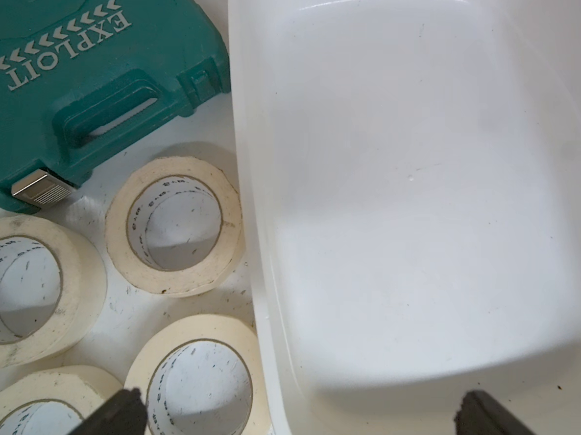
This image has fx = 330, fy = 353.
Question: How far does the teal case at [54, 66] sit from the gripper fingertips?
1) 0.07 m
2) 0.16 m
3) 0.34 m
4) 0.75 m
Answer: 3

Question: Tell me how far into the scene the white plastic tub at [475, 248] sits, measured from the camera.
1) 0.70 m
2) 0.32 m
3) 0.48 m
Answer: 2

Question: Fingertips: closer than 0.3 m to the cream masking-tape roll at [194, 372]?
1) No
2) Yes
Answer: 2

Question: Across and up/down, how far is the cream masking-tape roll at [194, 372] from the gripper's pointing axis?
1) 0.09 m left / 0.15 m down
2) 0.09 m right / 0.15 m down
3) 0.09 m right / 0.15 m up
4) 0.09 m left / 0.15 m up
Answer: 1

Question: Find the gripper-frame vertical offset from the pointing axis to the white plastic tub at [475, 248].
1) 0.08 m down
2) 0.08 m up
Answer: 1

